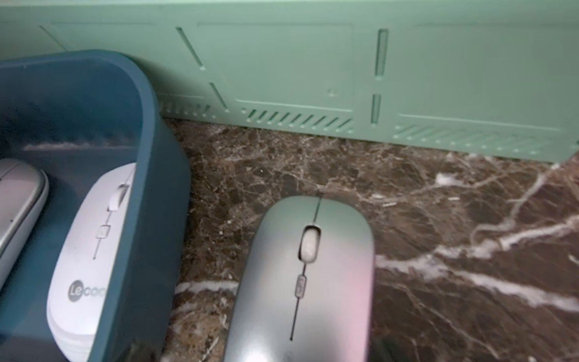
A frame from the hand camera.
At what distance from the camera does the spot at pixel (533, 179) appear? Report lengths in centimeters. 16.7 cm.
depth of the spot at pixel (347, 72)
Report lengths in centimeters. 13.9 cm.
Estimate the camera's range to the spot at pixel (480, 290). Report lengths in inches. 6.1 in.
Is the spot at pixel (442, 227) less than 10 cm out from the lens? No.
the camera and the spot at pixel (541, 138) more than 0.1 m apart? Yes.
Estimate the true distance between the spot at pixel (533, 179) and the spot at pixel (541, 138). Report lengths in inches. 0.9 in.
